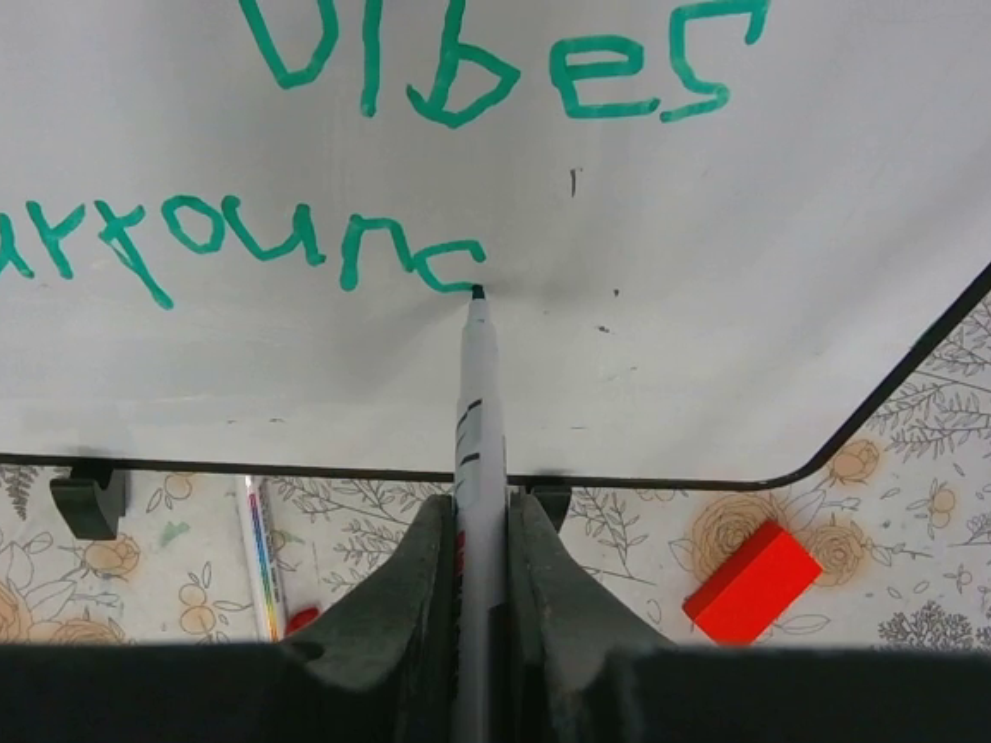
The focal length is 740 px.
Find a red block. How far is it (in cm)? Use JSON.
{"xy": [770, 570], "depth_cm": 28.5}
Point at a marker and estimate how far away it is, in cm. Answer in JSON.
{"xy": [481, 479], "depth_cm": 13.2}
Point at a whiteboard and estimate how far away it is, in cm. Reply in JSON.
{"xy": [723, 181], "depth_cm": 15.2}
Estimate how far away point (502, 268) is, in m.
0.171
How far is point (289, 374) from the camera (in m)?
0.203
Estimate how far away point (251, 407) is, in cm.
21.6
